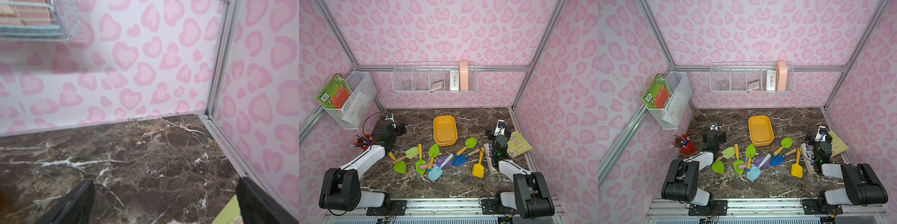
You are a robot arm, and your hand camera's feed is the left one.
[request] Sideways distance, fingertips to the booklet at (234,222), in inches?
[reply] 4.7 inches right
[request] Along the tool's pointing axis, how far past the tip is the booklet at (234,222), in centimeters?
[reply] about 7.7 centimeters
